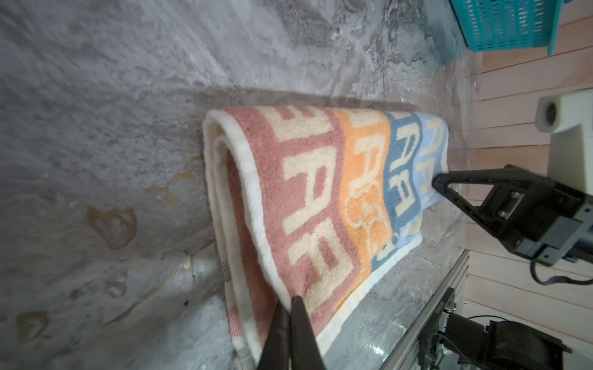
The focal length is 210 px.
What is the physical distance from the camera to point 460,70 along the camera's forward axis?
37.7cm

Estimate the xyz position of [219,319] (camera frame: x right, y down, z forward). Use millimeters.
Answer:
(-36, 61, 105)

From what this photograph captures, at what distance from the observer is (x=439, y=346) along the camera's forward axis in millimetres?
381

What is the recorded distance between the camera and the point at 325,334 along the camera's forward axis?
0.127m

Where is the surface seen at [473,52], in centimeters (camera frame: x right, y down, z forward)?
(38.1, -26.9, 43.1)

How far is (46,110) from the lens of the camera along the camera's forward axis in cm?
6.3

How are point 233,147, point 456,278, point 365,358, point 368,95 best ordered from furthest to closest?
point 456,278 > point 365,358 > point 368,95 > point 233,147

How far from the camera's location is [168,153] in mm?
85

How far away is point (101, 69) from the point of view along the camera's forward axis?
0.070 metres

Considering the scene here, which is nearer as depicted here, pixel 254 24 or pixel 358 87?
pixel 254 24

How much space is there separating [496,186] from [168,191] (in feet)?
1.003

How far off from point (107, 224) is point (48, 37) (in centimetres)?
5.6

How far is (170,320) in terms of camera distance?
0.090 m

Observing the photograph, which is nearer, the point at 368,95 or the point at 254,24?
the point at 254,24

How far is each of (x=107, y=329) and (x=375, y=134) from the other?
167 millimetres

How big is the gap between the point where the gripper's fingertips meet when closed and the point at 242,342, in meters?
0.040

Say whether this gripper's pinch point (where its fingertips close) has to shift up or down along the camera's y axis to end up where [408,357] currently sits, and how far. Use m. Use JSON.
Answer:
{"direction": "down", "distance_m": 0.193}

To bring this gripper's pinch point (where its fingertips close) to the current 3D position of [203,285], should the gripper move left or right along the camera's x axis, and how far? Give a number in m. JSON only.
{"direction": "left", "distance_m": 0.040}

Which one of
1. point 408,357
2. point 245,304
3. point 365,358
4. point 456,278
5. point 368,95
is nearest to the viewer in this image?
point 245,304

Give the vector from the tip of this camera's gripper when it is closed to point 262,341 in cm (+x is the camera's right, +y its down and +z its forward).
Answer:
(-1.4, 2.2, 1.3)

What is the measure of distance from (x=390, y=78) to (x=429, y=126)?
0.060m

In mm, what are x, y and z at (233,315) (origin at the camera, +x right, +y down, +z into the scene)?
(-30, 61, 108)

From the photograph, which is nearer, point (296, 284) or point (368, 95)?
point (296, 284)

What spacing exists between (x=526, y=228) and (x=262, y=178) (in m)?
0.271

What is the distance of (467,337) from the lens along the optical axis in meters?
0.363

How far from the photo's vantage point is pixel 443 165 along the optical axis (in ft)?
0.847

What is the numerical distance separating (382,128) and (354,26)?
7.8 centimetres
